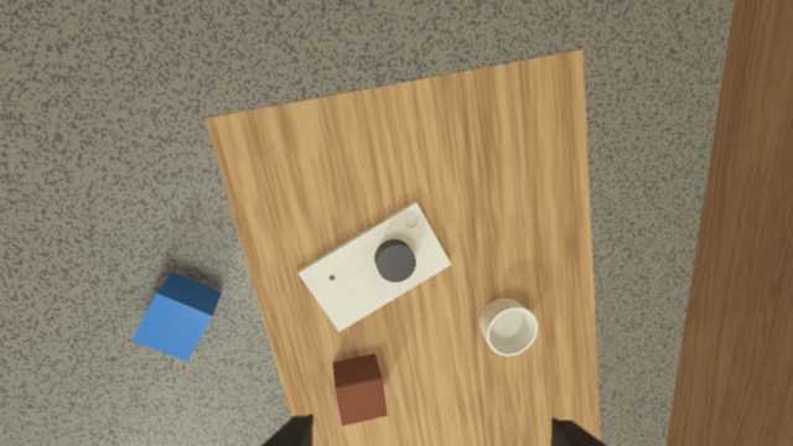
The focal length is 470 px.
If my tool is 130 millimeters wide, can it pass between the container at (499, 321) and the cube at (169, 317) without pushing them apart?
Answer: yes
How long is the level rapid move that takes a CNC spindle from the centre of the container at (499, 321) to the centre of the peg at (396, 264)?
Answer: roughly 128 millimeters
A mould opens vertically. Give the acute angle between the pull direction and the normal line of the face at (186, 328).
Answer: roughly 0 deg
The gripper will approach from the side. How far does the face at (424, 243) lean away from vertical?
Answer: roughly 90 deg
